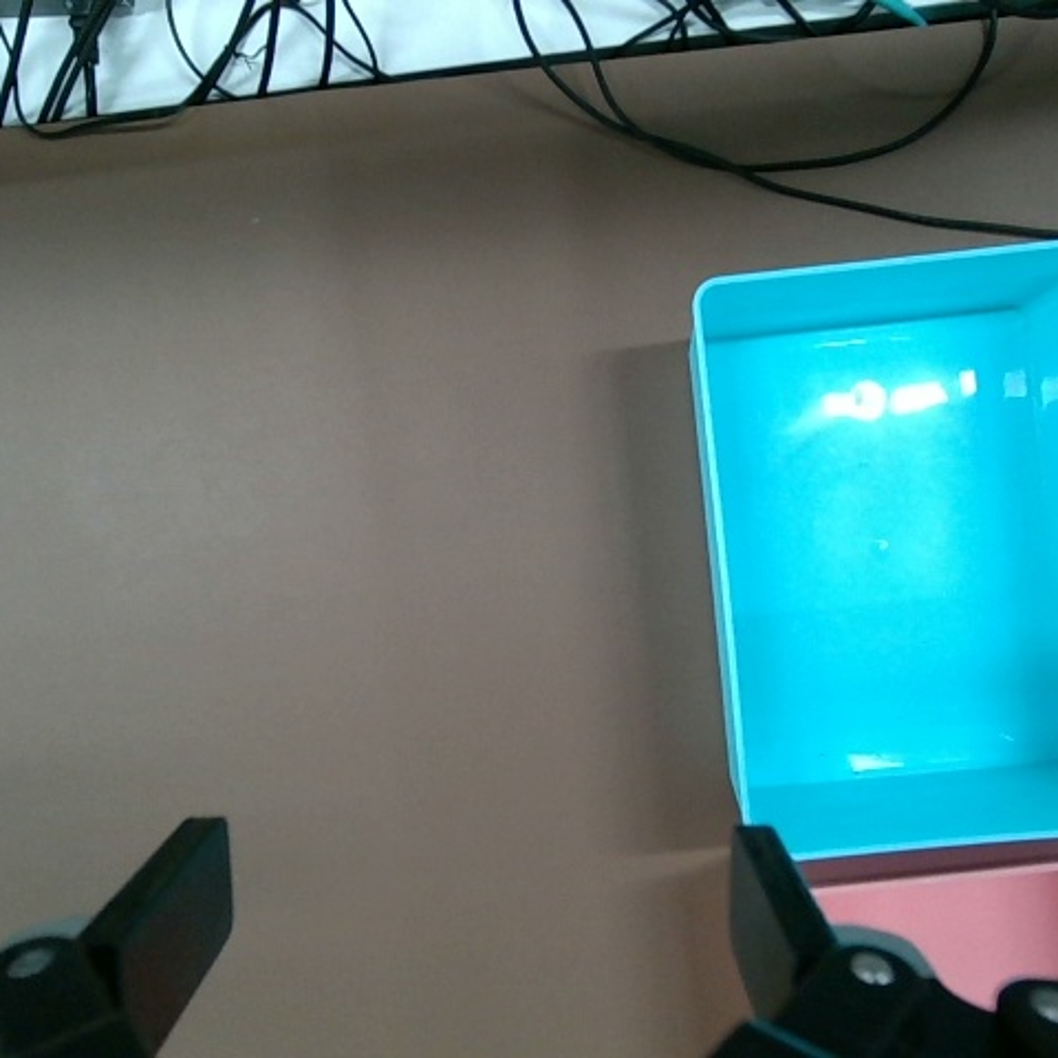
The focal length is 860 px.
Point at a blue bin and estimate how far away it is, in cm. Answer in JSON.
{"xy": [951, 655], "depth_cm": 55.6}
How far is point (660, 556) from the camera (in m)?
0.57
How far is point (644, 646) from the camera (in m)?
0.56
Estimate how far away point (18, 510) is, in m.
0.59
